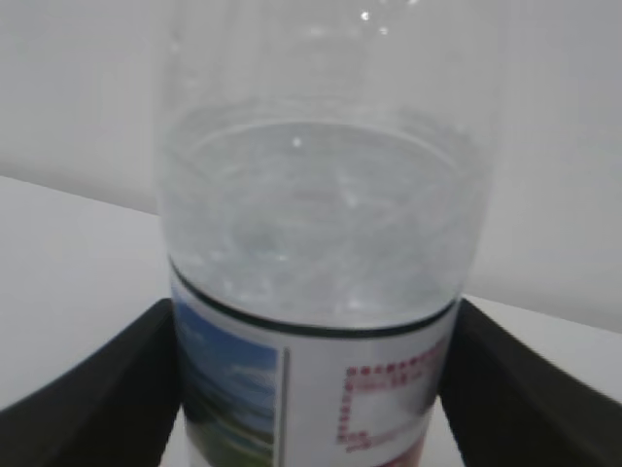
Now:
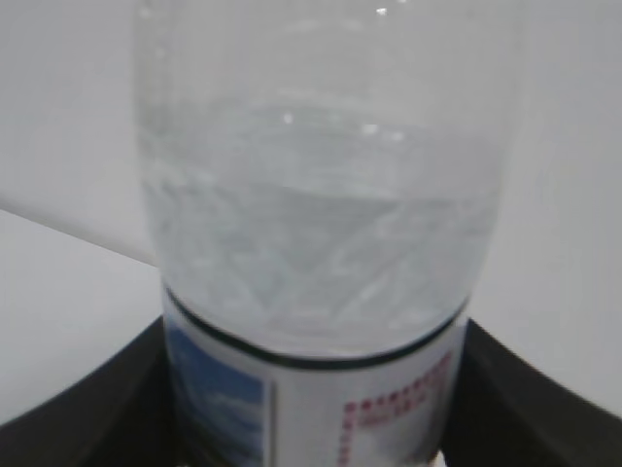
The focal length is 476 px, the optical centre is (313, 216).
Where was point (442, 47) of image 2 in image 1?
out of view
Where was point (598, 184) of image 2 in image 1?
out of view
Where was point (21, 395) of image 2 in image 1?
out of view
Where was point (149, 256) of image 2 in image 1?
[2, 155]
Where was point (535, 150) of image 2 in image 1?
out of view
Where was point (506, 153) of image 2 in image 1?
out of view
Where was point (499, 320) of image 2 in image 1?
[535, 186]
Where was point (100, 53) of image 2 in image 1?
out of view
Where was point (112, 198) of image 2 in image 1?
out of view
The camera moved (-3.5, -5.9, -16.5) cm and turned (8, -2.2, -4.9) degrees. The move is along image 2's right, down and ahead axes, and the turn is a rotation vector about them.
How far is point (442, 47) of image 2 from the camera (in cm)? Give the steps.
In image 1: out of view, so can't triangulate
Depth ≈ 32.6 cm
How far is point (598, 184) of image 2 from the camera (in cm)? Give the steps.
In image 1: out of view, so can't triangulate
Depth ≈ 34.3 cm
